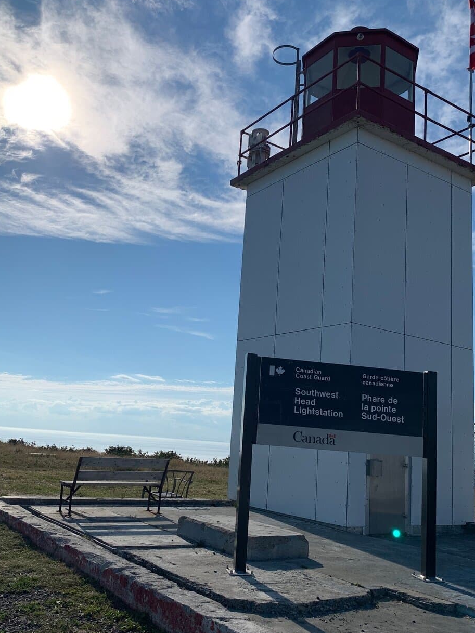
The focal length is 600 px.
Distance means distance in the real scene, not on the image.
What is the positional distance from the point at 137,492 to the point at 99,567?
32.8ft

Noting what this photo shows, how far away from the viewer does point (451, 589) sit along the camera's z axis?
6657 millimetres

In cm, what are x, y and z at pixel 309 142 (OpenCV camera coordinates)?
(156, -378, 1312)

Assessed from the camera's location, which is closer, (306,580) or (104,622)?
(104,622)

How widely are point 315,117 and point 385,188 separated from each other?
330 centimetres

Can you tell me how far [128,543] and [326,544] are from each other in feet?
10.4

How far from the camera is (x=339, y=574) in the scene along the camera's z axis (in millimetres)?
7008

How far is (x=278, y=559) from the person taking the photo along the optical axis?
7431 mm

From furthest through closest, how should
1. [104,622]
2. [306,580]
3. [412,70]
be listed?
[412,70]
[306,580]
[104,622]

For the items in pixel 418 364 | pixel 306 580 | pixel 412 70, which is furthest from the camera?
pixel 412 70

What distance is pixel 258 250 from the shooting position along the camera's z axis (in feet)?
48.4

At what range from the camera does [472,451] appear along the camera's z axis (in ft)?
43.7

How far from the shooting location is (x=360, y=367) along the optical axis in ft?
24.4

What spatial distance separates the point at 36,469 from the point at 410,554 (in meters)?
14.3

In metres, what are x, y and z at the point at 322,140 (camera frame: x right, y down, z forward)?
(1.82, -3.78, 12.99)

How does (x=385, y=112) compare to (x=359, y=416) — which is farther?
(x=385, y=112)

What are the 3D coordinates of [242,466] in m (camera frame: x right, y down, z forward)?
(0.05, 1.70, 6.79)

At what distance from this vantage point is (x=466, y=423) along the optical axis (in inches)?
524

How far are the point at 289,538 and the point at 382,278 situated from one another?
628cm

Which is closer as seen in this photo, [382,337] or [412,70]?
[382,337]

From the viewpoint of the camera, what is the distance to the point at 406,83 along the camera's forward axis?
1553cm

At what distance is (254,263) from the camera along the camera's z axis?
14.8m

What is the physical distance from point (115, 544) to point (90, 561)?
1.07 metres
